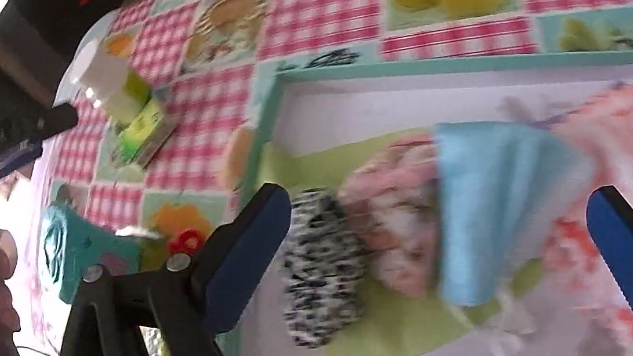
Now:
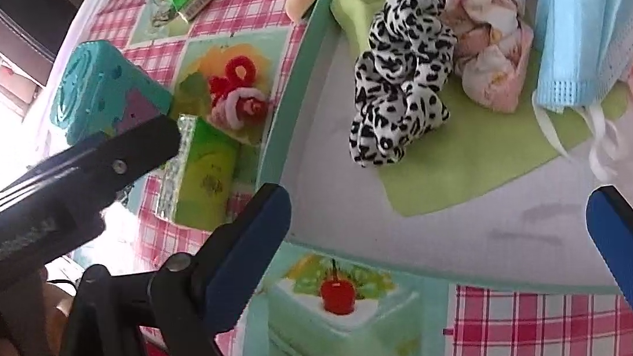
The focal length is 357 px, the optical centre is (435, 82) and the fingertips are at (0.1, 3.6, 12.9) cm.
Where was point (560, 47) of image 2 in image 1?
[456, 258]
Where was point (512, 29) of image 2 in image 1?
[415, 229]
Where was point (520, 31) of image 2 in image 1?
[425, 227]
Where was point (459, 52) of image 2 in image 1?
[369, 249]
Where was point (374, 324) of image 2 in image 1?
out of view
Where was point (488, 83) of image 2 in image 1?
[398, 278]
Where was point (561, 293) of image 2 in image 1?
out of view
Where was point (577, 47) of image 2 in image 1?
[470, 263]
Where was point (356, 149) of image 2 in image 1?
[294, 331]
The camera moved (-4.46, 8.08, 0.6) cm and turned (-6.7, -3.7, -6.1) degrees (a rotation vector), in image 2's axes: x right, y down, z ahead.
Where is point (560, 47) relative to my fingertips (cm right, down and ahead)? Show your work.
In image 1: (456, 258)
Lens distortion: too large to triangulate
Depth ≈ 15.4 cm
Right of the camera ≈ 5.6 cm
Down from the camera ≈ -1.6 cm
Offset = (right, down, depth) - fingertips = (5.6, -1.6, 15.4) - (0.1, 3.6, 12.9) = (5.5, -5.2, 2.5) cm
Between the fingers? no
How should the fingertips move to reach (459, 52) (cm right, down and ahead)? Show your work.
In image 1: (369, 249)
Lens distortion: too large to triangulate
Depth ≈ 18.3 cm
Right of the camera = (x - centre x) * depth / focal length = (459 - 435) * 18.3 / 357 = 1.2 cm
Down from the camera = (y - centre y) * depth / focal length = (52 - 82) * 18.3 / 357 = -1.5 cm
Offset = (right, down, depth) - fingertips = (1.2, -1.5, 18.3) - (0.1, 3.6, 12.9) = (1.1, -5.1, 5.4) cm
Between the fingers? no
